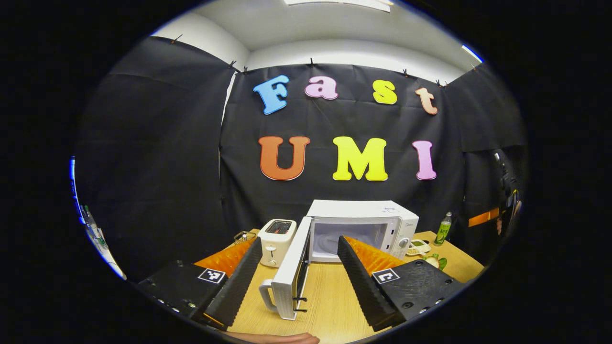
Could you estimate how far the white microwave at [363, 222] is from the camera? Roughly is fine.
Answer:
45 cm
Could you estimate how far the white toaster at [275, 238] is from the camera? Roughly is fine.
Answer:
45 cm
Could you estimate how far the spot at pixel [289, 154] is from the camera? Roughly is fine.
Answer:
91 cm
